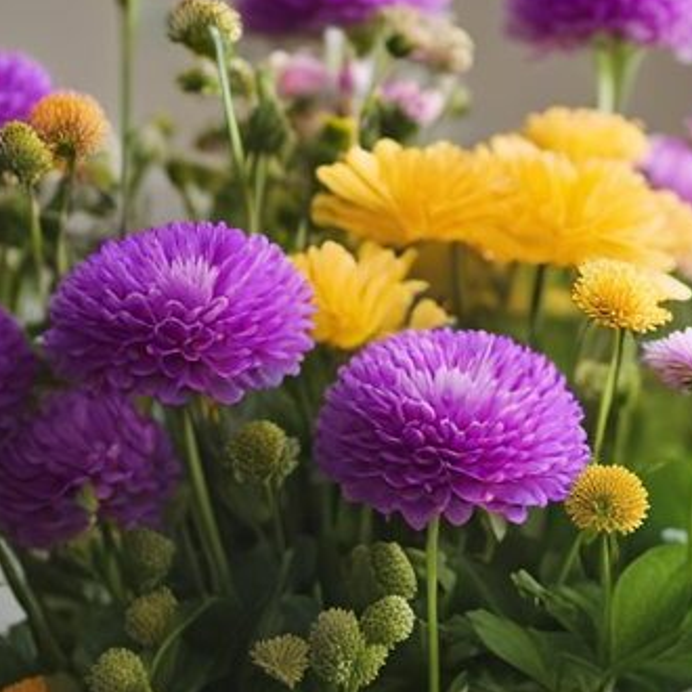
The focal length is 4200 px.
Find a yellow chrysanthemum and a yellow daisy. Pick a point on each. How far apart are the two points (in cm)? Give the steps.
Yellow chrysanthemum: at (567, 208), depth ≈ 140.6 cm
Yellow daisy: at (405, 193), depth ≈ 140.5 cm
Difference across the image ≈ 5.5 cm
Depth difference = 140.6 − 140.5 = 0.1 cm
Total distance = √(difference across the image² + depth difference²) = √(5.5² + 0.1²) = 5.5 cm
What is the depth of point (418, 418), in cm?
132.1
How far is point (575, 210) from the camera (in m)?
1.407
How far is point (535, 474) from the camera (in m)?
1.330
